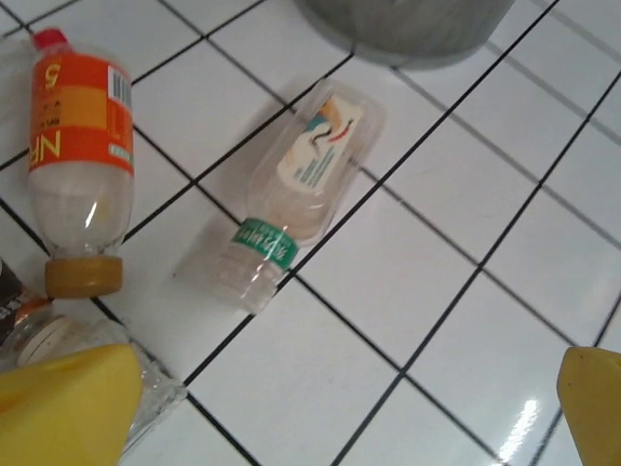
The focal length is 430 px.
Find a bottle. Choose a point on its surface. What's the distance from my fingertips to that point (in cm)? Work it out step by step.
Where the fingertips would meet: pixel (349, 366), depth ≈ 9.4 cm
Bottle: pixel (80, 148), depth ≈ 25.1 cm
Ahead = object depth - fingertip depth = 25.1 - 9.4 = 15.7 cm
Right of the fingertips ≈ -15.7 cm
Down from the fingertips ≈ -7.1 cm
Straight-line distance = √(ahead² + right² + down²) = √(15.7² + (-15.7)² + (-7.1)²) = 23.3 cm
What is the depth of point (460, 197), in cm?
34.6
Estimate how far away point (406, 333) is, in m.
0.295
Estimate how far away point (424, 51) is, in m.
0.369
